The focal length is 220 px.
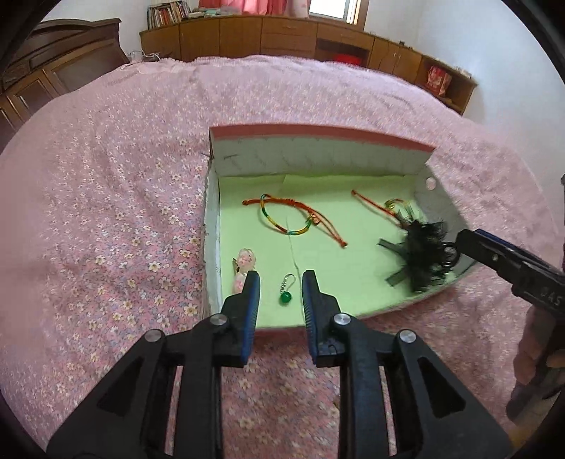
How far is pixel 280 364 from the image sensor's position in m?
0.137

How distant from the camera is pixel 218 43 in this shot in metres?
1.333

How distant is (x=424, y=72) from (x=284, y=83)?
6.507 feet

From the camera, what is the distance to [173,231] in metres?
0.188

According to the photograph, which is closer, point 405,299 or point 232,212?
point 405,299

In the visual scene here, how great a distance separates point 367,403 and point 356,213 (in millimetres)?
219

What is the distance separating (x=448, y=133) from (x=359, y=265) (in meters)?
0.479

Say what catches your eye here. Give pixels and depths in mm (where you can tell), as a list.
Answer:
- flowered pink bedspread [106, 212]: 202 mm
- rainbow cord bracelet [286, 218]
- pink bead charm [245, 262]: 189 mm
- open box [317, 141]: 209 mm
- green bead pendant [285, 297]: 167 mm

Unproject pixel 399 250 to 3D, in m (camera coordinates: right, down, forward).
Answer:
(0.128, 0.025, 0.204)

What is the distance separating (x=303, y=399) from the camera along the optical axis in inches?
4.80

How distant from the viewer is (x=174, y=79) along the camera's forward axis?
1.645 feet

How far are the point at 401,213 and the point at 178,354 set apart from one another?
0.269 meters

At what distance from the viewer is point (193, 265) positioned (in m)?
0.169

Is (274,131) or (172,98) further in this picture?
(172,98)

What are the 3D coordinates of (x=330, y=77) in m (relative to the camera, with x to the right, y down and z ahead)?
(0.193, -0.557, 0.659)

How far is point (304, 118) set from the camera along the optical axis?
1.162 feet

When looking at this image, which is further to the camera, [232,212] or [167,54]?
[167,54]

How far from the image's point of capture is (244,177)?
241mm
